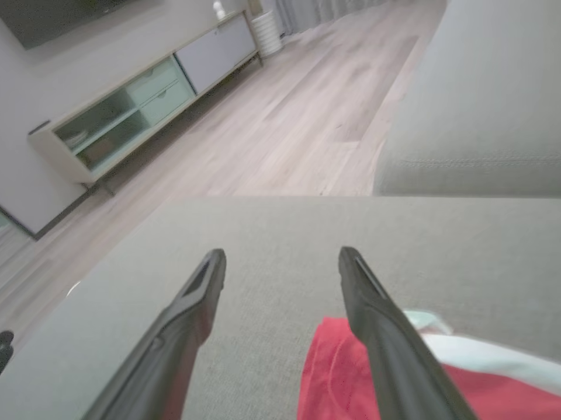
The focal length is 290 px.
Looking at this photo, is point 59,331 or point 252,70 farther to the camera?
point 252,70

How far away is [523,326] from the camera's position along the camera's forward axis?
7.26 inches

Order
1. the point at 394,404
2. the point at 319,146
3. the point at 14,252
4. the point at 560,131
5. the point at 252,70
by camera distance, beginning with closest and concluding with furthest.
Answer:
the point at 394,404 → the point at 560,131 → the point at 319,146 → the point at 14,252 → the point at 252,70

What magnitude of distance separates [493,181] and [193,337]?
1.447 feet

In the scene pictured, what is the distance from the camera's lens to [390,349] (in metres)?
0.066

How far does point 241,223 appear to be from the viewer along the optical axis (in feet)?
1.379

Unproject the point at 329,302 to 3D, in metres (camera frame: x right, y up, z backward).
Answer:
(0.045, -0.084, -0.254)

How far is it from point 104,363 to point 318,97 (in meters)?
1.695

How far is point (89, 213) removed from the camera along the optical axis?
5.886 feet

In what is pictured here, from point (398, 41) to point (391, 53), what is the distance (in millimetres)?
186

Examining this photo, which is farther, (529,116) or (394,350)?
(529,116)

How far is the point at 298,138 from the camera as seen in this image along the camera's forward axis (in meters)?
1.427

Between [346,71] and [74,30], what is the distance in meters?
1.761

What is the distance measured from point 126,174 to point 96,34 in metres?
0.961

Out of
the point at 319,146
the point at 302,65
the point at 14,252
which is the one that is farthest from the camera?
the point at 302,65

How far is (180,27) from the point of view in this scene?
2.499 meters

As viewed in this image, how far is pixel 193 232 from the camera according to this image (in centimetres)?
45.0

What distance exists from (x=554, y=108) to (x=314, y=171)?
0.812 metres

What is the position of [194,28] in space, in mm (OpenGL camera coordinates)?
(-751, 1578, -2598)

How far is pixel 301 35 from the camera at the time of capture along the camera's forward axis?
3239 millimetres

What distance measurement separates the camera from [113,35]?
2.078 meters

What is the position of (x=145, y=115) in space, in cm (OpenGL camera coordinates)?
(-90.9, 63.2, -196.9)

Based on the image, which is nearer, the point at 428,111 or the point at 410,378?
the point at 410,378
